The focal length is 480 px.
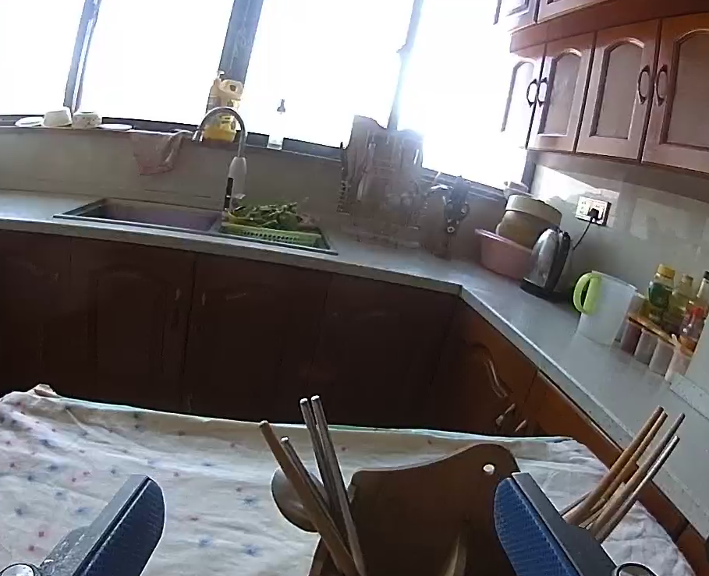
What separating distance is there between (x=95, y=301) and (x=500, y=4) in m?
1.773

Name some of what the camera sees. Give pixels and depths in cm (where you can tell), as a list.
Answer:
- bright window (191, 1)
- sink (143, 216)
- grey kitchen counter (542, 321)
- spoon (288, 496): 19.6 cm
- speckled cloth (36, 461): 36.4 cm

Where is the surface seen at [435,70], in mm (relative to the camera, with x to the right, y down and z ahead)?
(348, -927, 1878)

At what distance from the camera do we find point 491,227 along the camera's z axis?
5.878 ft

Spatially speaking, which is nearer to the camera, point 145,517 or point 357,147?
point 145,517

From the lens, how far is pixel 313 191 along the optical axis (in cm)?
169.4

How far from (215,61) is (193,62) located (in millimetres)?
92

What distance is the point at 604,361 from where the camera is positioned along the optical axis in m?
0.949

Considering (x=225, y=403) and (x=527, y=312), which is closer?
(x=527, y=312)

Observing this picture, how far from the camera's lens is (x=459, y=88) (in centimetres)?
190.9

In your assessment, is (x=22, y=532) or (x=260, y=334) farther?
(x=260, y=334)

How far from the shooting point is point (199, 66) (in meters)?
1.725

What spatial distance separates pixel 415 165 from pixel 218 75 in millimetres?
796

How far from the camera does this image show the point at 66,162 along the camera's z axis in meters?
1.539

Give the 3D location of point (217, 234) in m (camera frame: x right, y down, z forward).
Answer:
(-0.368, -0.151, 1.264)

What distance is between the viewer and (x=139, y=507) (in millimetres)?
91

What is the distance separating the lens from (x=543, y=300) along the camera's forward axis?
4.659ft

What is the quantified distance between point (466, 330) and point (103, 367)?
1.011m
